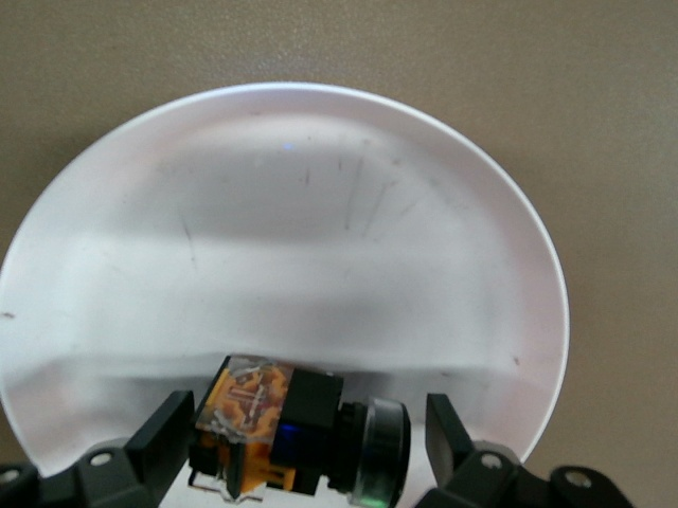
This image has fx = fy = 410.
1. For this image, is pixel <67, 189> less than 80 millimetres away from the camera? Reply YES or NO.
NO
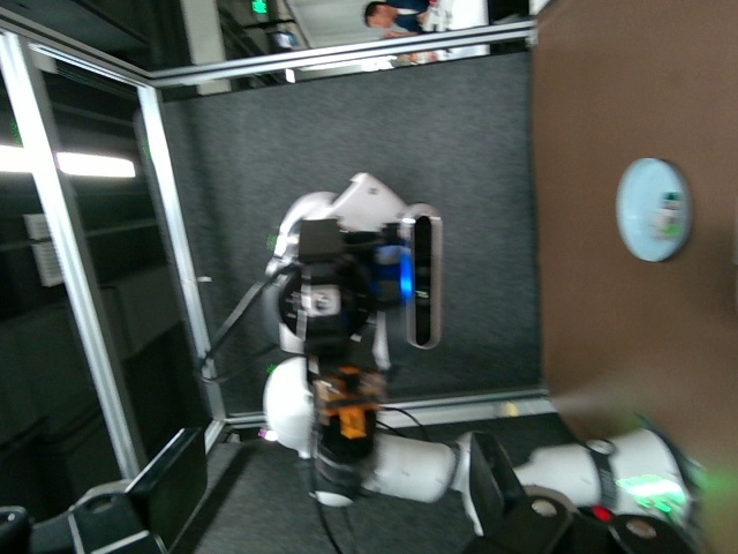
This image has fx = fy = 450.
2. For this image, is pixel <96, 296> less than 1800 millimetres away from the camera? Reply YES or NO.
YES
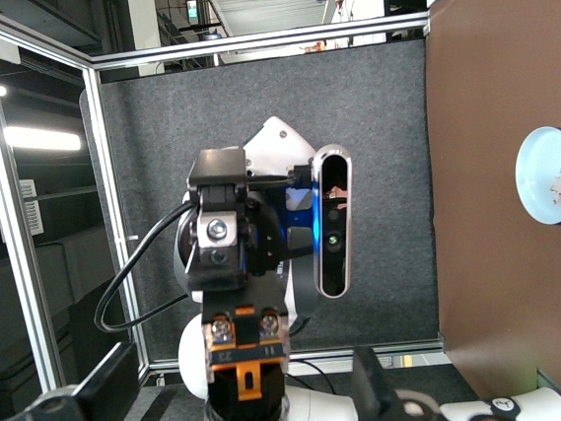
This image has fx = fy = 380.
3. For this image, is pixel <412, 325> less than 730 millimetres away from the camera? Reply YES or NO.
NO
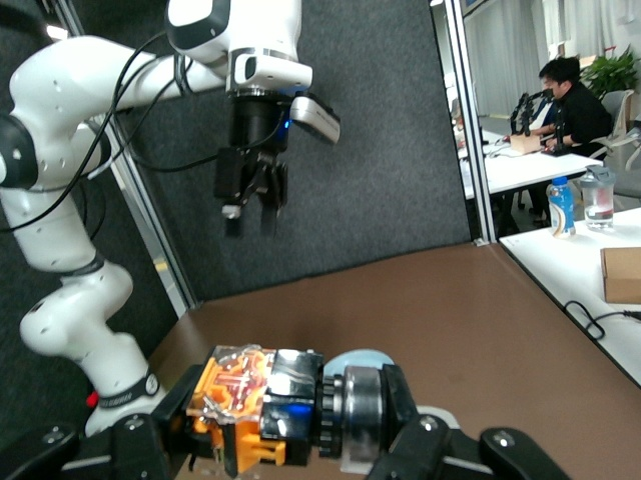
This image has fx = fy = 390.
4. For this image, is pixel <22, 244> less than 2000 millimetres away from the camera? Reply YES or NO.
YES
